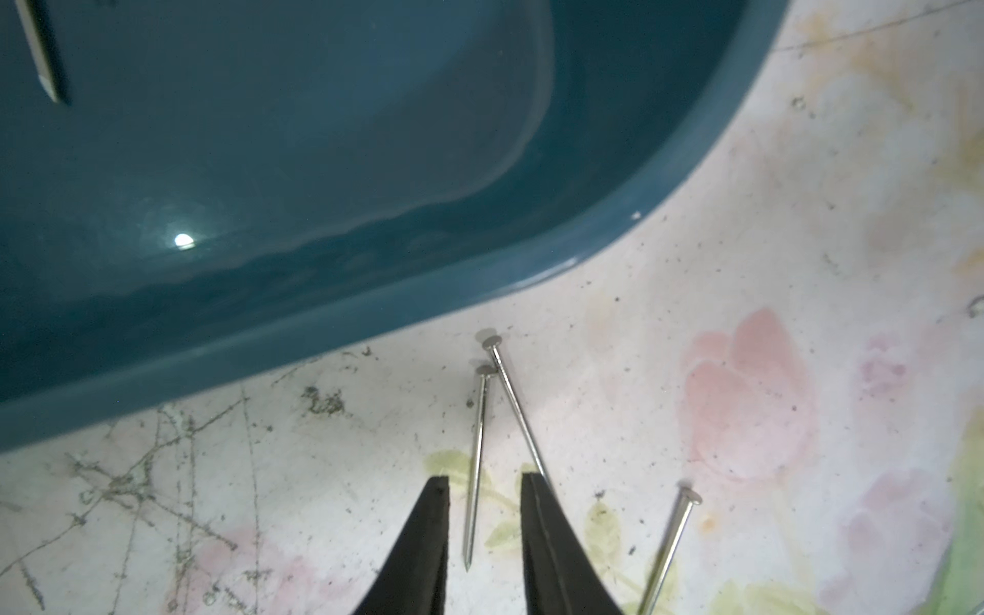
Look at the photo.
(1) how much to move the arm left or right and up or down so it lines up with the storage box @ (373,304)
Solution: 0.014 m left / 0.069 m up
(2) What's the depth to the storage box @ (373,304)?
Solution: 0.042 m
